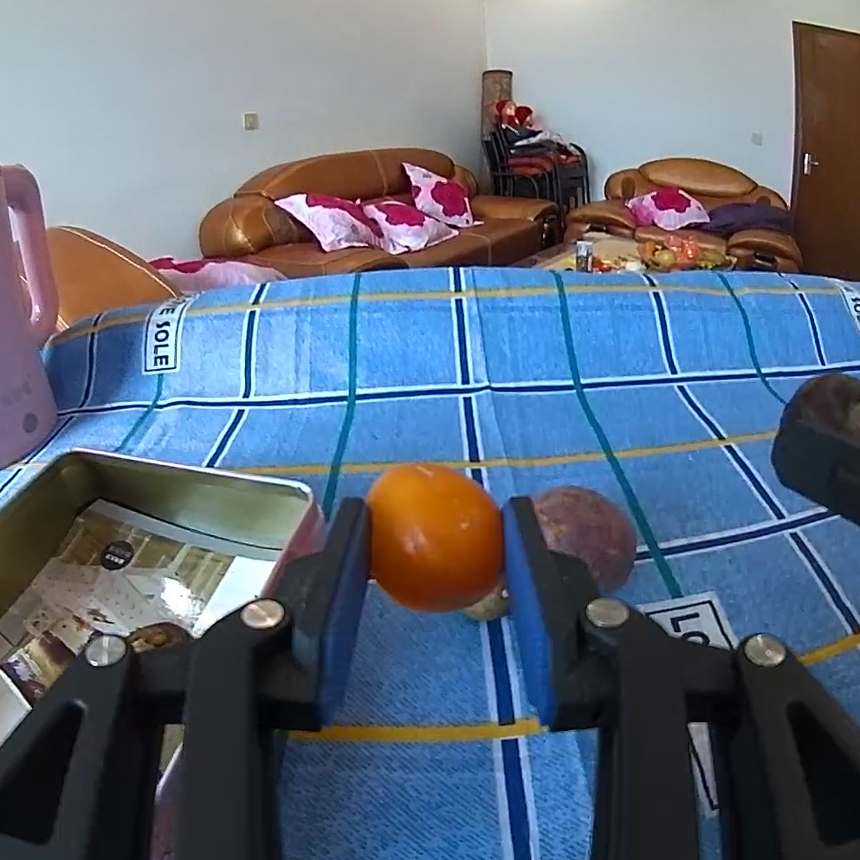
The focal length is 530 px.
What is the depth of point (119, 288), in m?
0.947
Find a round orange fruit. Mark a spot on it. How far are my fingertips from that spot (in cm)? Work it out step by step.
Where the fingertips would meet: at (434, 517), depth ≈ 13.1 cm
Round orange fruit: at (438, 527), depth ≈ 11.2 cm
Ahead = object depth - fingertip depth = 11.2 - 13.1 = -1.9 cm
Right of the fingertips ≈ 0.1 cm
Down from the fingertips ≈ -0.3 cm
Straight-line distance = √(ahead² + right² + down²) = √((-1.9)² + 0.1² + (-0.3)²) = 1.9 cm
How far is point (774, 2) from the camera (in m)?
2.621
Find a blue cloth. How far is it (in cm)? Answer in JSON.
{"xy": [625, 386], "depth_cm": 35.8}
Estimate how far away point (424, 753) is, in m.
0.141
